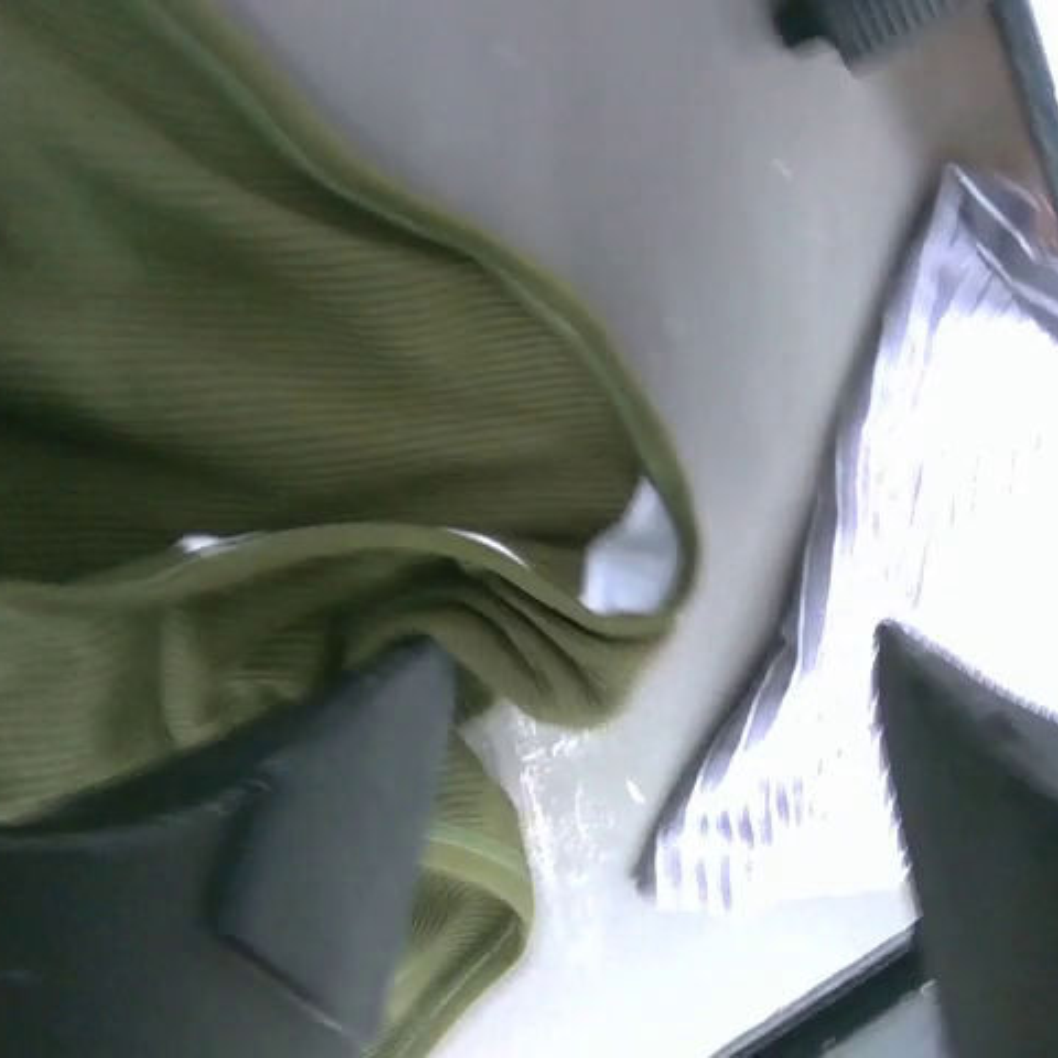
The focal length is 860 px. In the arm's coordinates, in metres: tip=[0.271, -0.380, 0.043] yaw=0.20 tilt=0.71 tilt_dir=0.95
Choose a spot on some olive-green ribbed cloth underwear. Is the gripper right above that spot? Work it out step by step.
Olive-green ribbed cloth underwear: pixel (212, 336)
Spot straight below the gripper: (606, 598)
Gap right in the image ≈ -0.057 m
Gap up in the image ≈ 0.055 m
Image right, in the arm's axes = (cos(yaw), sin(yaw)) = (cos(0.20), sin(0.20)) = (0.980, 0.199)
Image up, in the arm's axes = (-sin(yaw), cos(yaw)) = (-0.199, 0.980)
Move = gap right * image right + gap up * image up = -0.057 * (0.980, 0.199) + 0.055 * (-0.199, 0.980) = (-0.067, 0.043) m
Target = tip + move = (0.271, -0.380) + (-0.067, 0.043) = (0.204, -0.337) m
Length of the move = sqrt((-0.067)^2 + 0.043^2) = 0.080 m
Lined up (within 0.02 m)? 0.080 >= 0.02, so no
